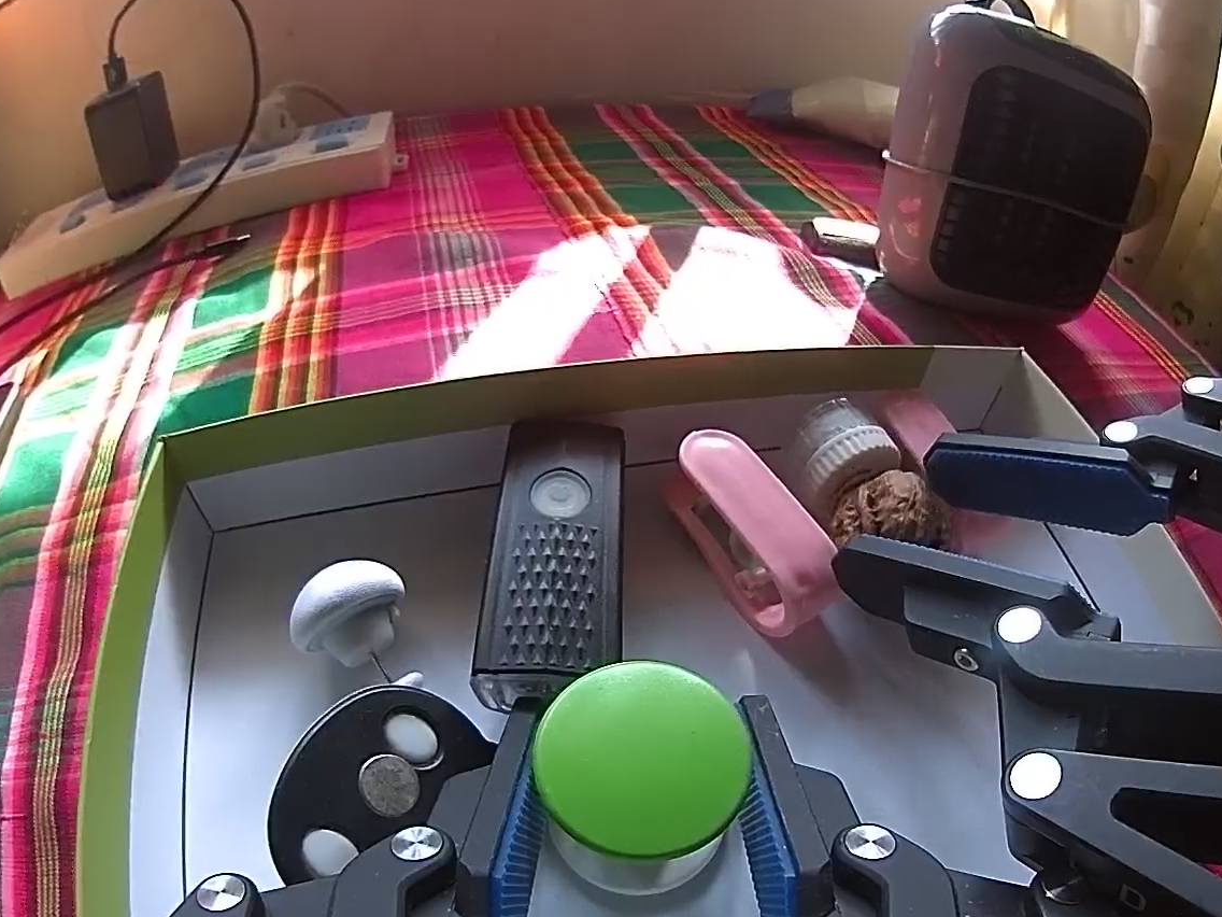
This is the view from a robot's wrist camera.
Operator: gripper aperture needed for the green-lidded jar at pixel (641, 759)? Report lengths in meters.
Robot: ~0.03 meters
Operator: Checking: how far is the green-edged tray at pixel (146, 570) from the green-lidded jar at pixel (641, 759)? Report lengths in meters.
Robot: ~0.11 meters
